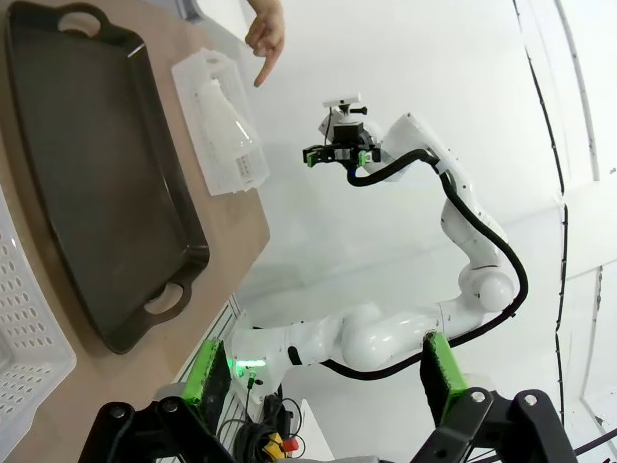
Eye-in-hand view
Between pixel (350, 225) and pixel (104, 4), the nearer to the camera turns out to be pixel (104, 4).
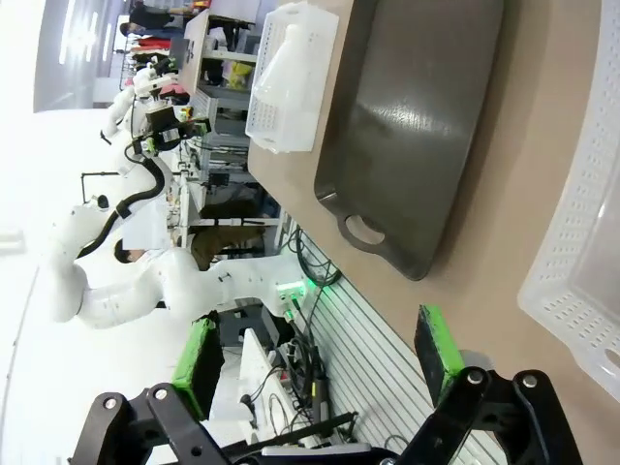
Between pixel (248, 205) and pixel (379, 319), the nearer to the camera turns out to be pixel (379, 319).
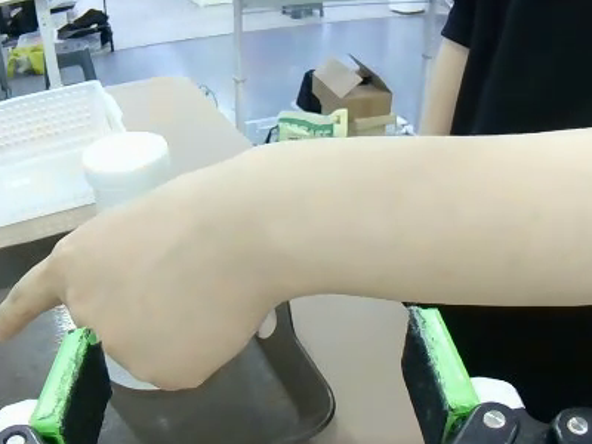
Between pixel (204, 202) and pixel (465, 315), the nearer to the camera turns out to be pixel (204, 202).
